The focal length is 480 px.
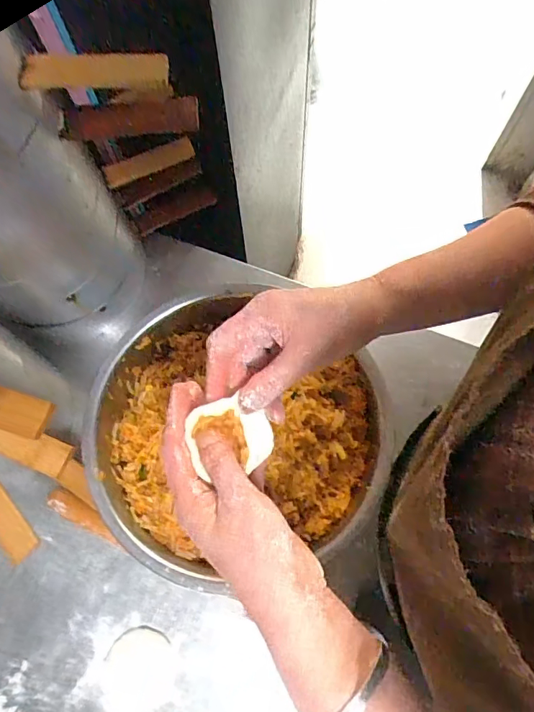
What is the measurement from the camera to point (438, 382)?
0.580 meters

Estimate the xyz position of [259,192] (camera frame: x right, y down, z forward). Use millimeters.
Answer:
(-20, -434, 1275)

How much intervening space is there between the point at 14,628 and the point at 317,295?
48.5 cm

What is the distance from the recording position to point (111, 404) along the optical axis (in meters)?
0.511

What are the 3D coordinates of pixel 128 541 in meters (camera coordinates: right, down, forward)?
(-0.125, 0.168, 0.434)

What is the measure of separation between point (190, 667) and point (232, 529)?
1.078 ft

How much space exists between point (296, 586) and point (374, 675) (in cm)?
5.5

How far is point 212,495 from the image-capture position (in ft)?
0.911

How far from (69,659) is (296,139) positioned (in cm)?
96.4

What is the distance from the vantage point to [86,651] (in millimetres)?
496

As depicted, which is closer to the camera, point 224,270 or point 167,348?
point 167,348

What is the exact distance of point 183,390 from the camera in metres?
0.306

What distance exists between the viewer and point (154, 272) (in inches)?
24.15

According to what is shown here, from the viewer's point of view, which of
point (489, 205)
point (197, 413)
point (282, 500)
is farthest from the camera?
point (489, 205)

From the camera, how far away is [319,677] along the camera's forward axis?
23.3 centimetres

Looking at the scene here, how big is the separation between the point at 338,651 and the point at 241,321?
0.604 ft

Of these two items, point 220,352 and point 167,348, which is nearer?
point 220,352

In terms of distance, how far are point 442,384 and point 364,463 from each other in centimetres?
17.1

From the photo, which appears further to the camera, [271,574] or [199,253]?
[199,253]

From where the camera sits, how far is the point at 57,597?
513 millimetres

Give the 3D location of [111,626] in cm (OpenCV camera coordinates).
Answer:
(-16.3, 28.3, 50.1)

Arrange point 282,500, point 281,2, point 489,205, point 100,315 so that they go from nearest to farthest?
point 282,500 < point 100,315 < point 281,2 < point 489,205

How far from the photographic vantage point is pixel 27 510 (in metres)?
0.530
